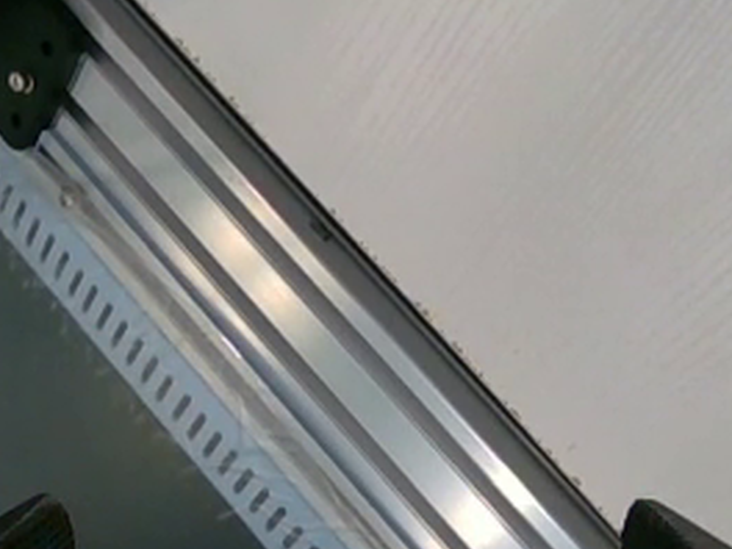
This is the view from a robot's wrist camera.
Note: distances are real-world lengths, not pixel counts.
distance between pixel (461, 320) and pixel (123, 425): 20.0 centimeters
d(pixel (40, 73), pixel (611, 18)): 25.0 centimeters
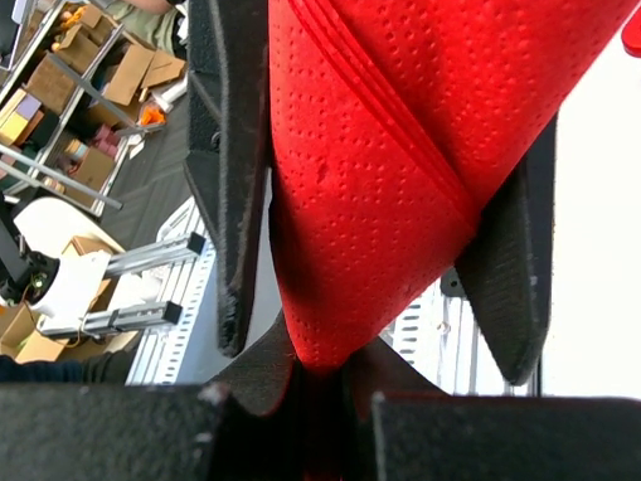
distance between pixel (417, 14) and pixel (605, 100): 46.7 centimeters
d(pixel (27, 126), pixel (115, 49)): 96.4 centimeters
